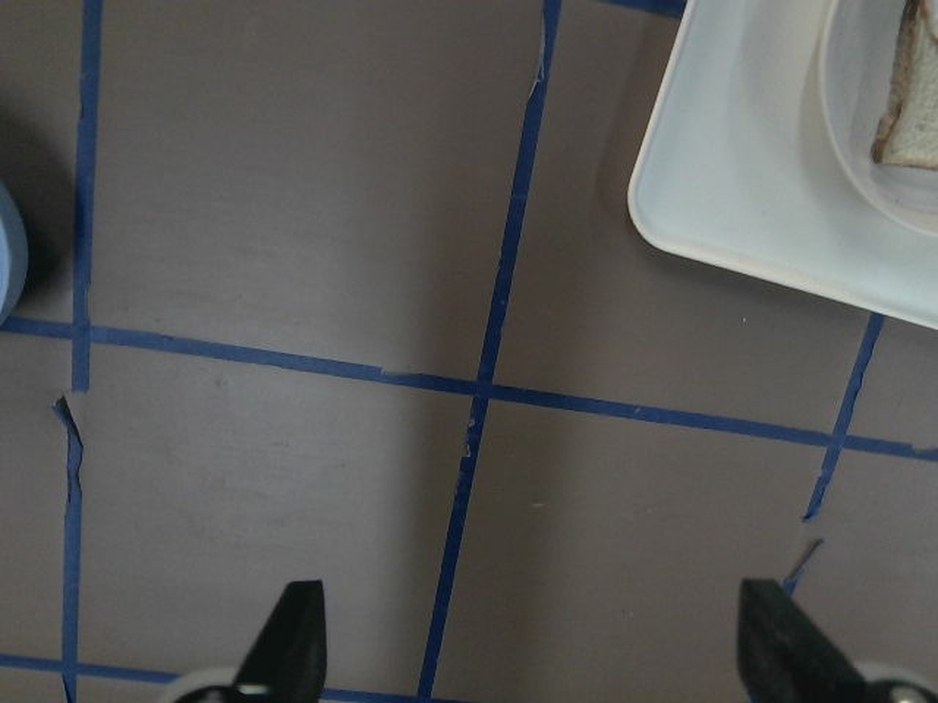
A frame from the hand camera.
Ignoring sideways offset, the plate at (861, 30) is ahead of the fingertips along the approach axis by 25.0 cm.
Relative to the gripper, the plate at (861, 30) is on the right.
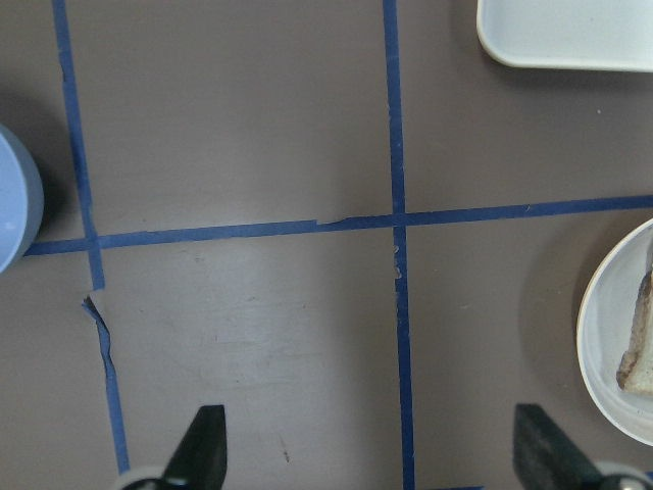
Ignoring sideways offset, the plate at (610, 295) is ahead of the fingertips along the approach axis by 21.5 cm.
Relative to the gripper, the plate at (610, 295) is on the right.
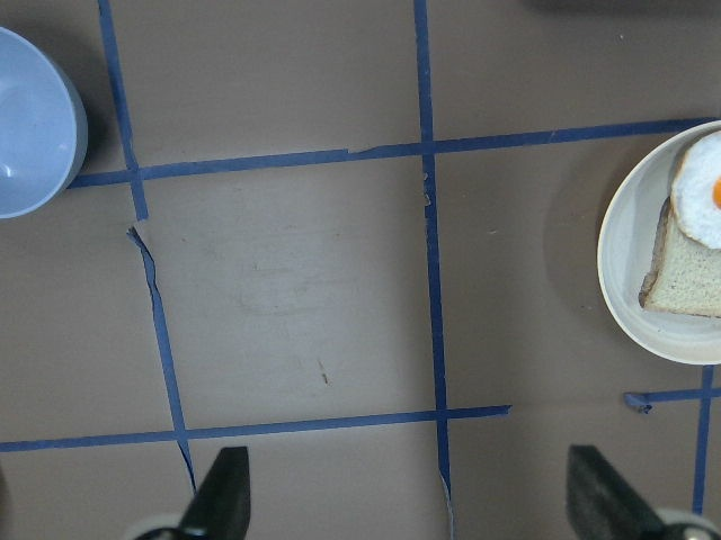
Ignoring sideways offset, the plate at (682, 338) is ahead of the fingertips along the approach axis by 28.8 cm.
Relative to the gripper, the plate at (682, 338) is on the right.
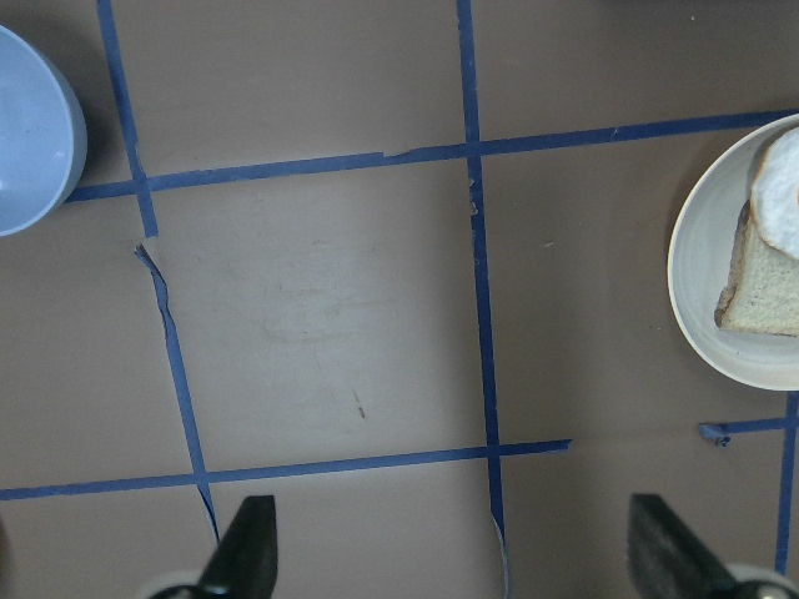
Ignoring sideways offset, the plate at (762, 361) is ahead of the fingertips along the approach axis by 28.1 cm.
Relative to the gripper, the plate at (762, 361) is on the right.
